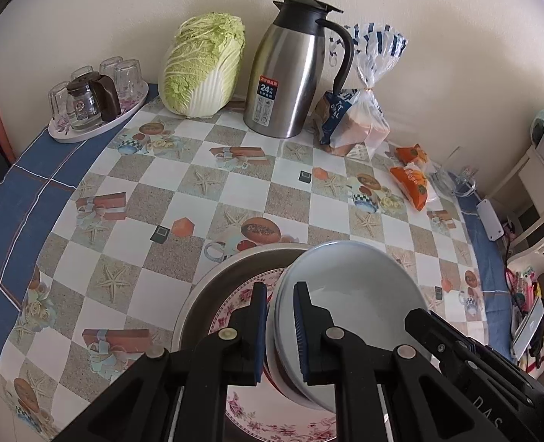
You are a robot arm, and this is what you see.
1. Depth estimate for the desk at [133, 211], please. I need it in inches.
11.5
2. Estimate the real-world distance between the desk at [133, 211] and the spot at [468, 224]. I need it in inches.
28.3
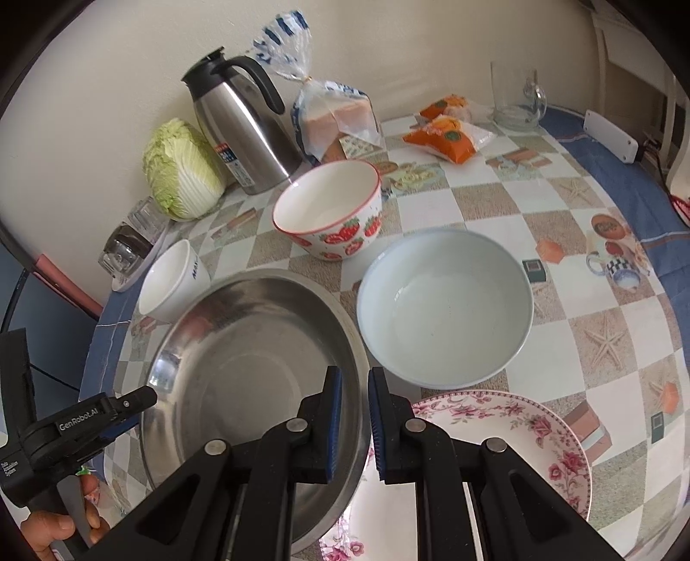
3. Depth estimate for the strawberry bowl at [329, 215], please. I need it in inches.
12.1
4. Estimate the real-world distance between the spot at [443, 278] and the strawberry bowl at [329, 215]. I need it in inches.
6.8
